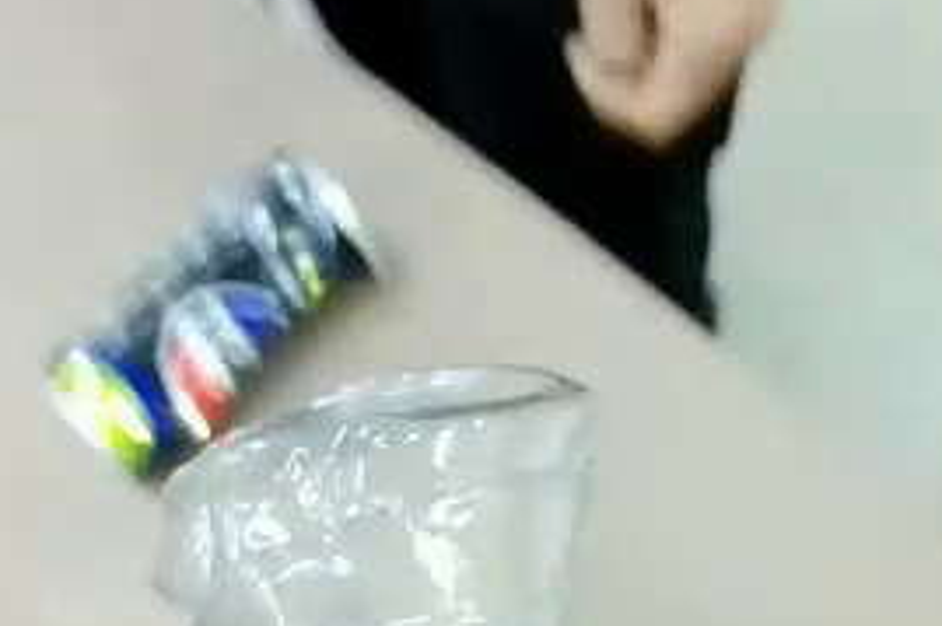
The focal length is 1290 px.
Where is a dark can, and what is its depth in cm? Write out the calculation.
Pixel: (155, 382)
Endpoints: (91, 440), (344, 193)
Size in pixels = √((344 - 91)² + (440 - 193)²) = 354 px
Actual size ≈ 11.0 cm
Depth = focal length × actual size / size in pixels = 1290 × 11.0 / 354 = 40.1 cm
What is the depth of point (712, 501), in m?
0.401
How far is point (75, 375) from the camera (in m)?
0.390
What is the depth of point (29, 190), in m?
0.468
